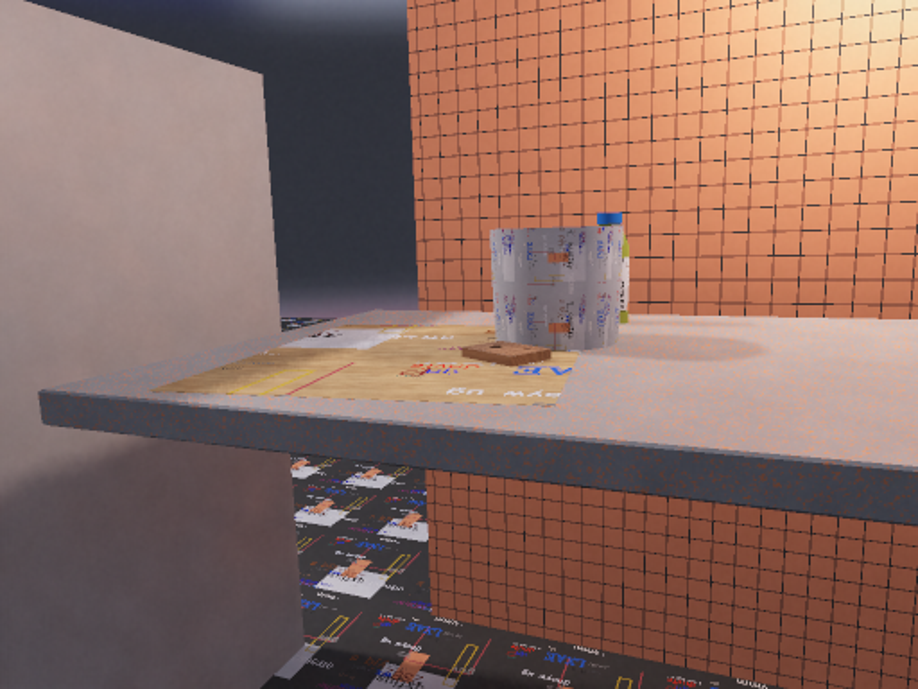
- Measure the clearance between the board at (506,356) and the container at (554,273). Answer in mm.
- 13 mm
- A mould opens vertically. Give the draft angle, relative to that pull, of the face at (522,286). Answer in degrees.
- 2 degrees
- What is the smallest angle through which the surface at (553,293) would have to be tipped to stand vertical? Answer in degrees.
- 2 degrees
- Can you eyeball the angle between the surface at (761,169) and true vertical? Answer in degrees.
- 0 degrees
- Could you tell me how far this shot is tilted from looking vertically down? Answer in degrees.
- 80 degrees
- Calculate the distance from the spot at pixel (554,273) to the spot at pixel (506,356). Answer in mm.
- 101 mm
